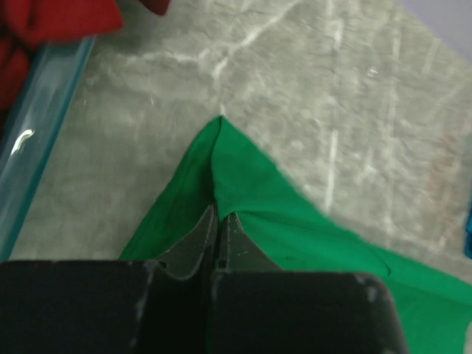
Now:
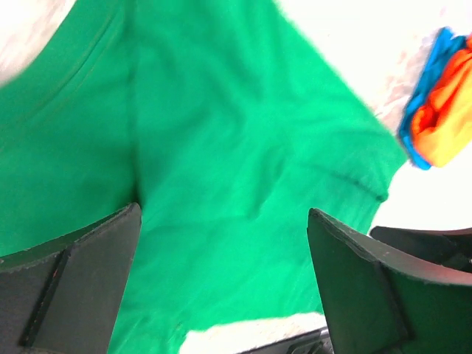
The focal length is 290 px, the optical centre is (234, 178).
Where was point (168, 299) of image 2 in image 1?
out of view
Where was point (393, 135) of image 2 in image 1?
[458, 262]
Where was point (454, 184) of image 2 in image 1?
out of view
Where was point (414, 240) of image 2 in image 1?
out of view
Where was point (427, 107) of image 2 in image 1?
out of view
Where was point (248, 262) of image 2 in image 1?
out of view
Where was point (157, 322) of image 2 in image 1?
out of view
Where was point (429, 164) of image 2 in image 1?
out of view
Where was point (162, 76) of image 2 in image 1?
out of view
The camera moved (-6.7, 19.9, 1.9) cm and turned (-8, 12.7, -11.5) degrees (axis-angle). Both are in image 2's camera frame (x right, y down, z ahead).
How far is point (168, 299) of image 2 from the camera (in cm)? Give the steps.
Same point in image 1: out of view, so can't triangulate
Estimated depth: about 28.6 cm
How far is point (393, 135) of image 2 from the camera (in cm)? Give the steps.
Same point in image 1: (458, 262)
Lens distortion: small
Corrected for the turn = (458, 262) rotated by (8, -12.7, 11.5) degrees = (350, 243)
Shift in y = 243 - 135 = 108 px
Pixels from centre = 243 - 178 = 65 px
Depth = (focal length * move down - pixels from centre * move ahead) / shift = (290 * 19.9 - 65 * 1.9) / 108 = (5771 - 123.5) / 108 = 5647.5 / 108 = 52.3 cm
